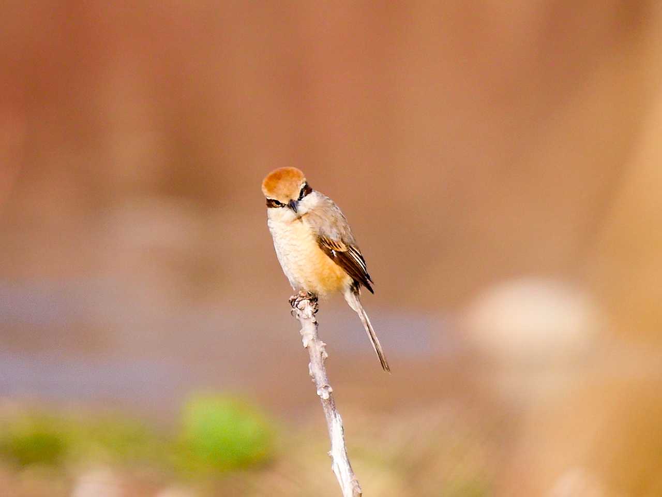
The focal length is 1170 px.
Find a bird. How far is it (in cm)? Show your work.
Pixel: (316, 244)
Opposite edges: (272, 171), (389, 371)
Size in pixels = √((389 − 272)² + (371 − 171)²) = 232 px
Real size ≈ 17.5 cm
Depth = focal length × real size ÷ size in pixels = 1170 × 17.5 ÷ 232 = 88.3 cm
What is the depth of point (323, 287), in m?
0.89
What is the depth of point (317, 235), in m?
0.87
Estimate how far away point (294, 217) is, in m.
0.86
